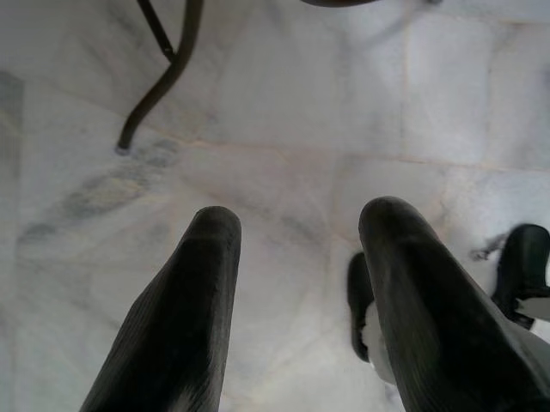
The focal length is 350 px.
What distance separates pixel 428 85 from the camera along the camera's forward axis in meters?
0.62

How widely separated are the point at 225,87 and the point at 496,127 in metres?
0.49

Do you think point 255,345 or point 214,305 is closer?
point 214,305

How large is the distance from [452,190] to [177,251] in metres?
0.64

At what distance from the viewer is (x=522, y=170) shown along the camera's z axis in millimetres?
606

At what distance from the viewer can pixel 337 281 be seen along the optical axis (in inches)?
24.89

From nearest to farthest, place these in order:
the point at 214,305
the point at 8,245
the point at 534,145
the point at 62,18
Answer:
the point at 214,305, the point at 534,145, the point at 8,245, the point at 62,18

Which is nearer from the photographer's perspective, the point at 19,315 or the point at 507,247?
the point at 507,247

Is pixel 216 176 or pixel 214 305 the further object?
pixel 216 176

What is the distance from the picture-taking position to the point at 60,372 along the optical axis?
0.69 meters

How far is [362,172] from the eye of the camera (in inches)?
24.78

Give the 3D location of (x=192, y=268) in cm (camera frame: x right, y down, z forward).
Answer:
(-1.7, 1.3, 6.9)

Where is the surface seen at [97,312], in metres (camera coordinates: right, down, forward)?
(-0.351, 0.209, 0.676)

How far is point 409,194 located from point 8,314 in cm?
81.7

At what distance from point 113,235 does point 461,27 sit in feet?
2.46

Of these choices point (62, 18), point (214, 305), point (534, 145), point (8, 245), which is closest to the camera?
point (214, 305)

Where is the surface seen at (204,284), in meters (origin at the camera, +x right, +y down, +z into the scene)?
(-0.014, 0.015, 0.066)

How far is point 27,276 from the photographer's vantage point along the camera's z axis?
0.69 metres

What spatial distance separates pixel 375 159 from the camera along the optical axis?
62.7 cm

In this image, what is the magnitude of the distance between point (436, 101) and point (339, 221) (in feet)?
0.90

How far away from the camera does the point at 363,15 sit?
2.067 feet

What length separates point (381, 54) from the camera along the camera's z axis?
62.8cm
